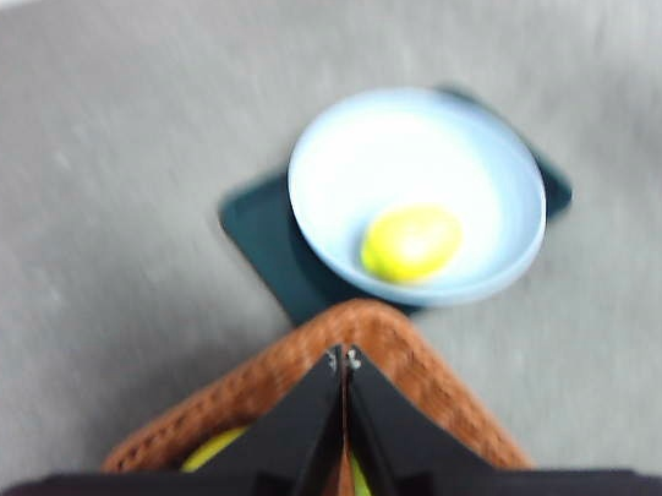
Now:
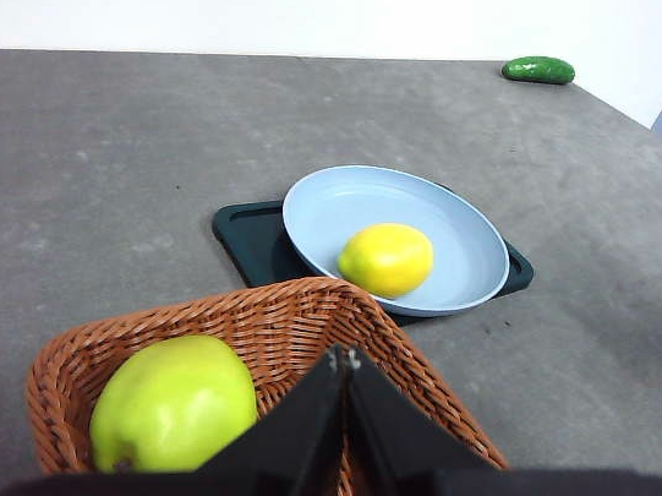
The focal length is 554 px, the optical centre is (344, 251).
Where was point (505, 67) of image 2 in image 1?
out of view
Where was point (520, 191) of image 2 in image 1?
[551, 63]
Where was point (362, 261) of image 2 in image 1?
[387, 258]
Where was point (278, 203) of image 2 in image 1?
[281, 173]
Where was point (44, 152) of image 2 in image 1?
[20, 166]
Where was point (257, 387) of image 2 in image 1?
hidden
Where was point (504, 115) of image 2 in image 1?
out of view
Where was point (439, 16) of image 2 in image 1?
out of view
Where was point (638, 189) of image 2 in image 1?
out of view
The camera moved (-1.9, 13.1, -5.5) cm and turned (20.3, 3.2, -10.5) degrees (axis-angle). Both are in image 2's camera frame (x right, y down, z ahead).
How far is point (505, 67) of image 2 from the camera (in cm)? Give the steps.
In image 1: out of view, so can't triangulate
Depth by eye: about 98.9 cm
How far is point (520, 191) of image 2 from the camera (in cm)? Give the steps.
In image 1: (551, 63)
Lens distortion: small
Corrected for the turn = (551, 63) rotated by (-20.3, -3.2, 10.5) degrees = (520, 302)
Shift in y = 302 - 191 = 111 px
Pixels from centre = 302 - 251 = 51 px
Depth = (focal length * move down - pixels from centre * move ahead) / shift = (554 * 13.1 - 51 * (-5.5)) / 111 = (7257.4 - (-280.5)) / 111 = 7537.9 / 111 = 67.9 cm
